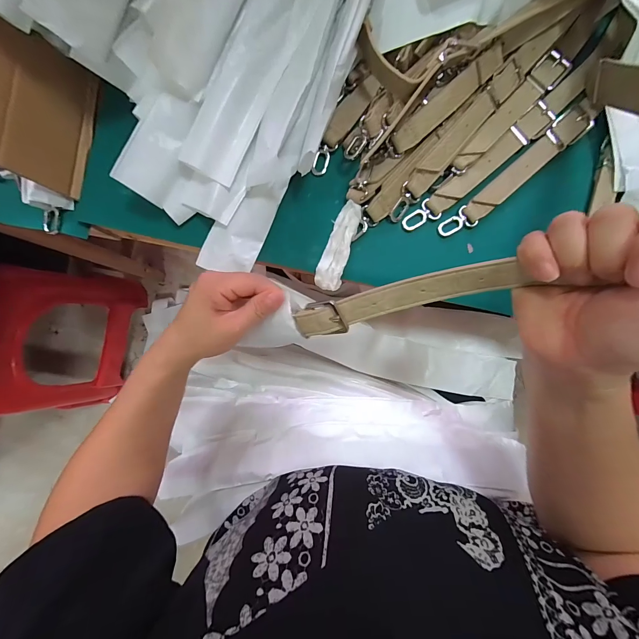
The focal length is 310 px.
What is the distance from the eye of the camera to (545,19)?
1.093ft

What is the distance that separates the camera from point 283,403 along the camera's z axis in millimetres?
388

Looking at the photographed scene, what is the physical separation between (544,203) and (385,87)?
221mm

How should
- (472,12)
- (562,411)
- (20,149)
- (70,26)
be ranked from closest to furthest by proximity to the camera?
(562,411) → (70,26) → (20,149) → (472,12)

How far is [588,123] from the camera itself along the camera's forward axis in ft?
1.178

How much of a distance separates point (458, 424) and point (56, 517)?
0.409 metres

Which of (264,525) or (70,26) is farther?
(70,26)

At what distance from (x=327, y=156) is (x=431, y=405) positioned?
324 mm

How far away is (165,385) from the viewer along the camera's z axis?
0.946ft

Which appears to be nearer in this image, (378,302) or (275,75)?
(378,302)

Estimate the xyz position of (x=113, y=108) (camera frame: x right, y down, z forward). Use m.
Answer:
(-0.230, -0.234, 0.350)

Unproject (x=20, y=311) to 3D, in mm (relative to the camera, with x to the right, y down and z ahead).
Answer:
(-624, -17, 658)

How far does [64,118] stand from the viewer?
324 mm

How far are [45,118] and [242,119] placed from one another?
0.634 feet

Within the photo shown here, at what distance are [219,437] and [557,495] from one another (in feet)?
1.136

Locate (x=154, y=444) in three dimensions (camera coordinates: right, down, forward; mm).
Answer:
(-160, 121, 304)

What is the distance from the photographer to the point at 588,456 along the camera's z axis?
0.707 ft

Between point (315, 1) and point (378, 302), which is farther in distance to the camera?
point (315, 1)

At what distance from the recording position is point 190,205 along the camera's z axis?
0.328 m

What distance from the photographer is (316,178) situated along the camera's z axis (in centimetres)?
35.5

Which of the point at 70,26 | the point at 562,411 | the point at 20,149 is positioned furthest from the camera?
the point at 20,149

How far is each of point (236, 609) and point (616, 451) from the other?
10.10 inches

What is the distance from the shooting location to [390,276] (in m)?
0.364
